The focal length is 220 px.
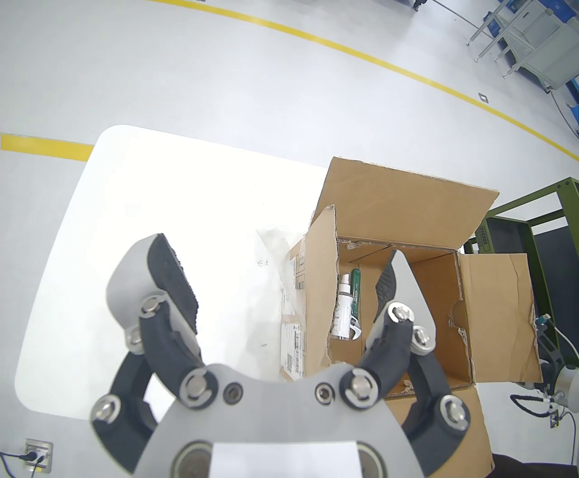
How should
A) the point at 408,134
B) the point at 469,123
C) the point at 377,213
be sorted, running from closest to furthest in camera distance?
the point at 377,213, the point at 408,134, the point at 469,123

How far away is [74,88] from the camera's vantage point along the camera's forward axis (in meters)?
1.120

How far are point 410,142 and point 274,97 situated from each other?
1.080 m

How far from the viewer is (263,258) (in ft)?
1.571

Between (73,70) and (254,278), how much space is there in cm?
174.8

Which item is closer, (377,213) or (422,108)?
(377,213)

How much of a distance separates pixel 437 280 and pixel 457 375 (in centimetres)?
17.3

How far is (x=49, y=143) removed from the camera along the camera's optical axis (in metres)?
1.023

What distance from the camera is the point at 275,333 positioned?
1.448ft

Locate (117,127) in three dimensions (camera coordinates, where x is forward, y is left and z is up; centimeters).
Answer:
(48.6, 38.7, 26.8)

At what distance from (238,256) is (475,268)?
1.526 feet

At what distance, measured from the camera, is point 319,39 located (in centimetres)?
172.5

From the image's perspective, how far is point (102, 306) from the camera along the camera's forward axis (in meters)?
0.385

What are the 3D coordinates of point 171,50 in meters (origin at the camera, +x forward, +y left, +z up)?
(1.342, 0.731, 1.260)

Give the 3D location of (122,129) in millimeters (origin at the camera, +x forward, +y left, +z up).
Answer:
(487, 374, 262)

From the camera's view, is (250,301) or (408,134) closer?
(250,301)

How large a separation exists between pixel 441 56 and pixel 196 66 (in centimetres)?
255.2

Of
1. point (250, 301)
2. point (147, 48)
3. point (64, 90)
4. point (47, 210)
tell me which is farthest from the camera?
point (147, 48)

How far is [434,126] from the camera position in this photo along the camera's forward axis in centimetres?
175.1

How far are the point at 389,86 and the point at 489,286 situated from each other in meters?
2.044

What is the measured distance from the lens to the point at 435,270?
435mm

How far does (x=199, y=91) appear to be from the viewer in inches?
51.47
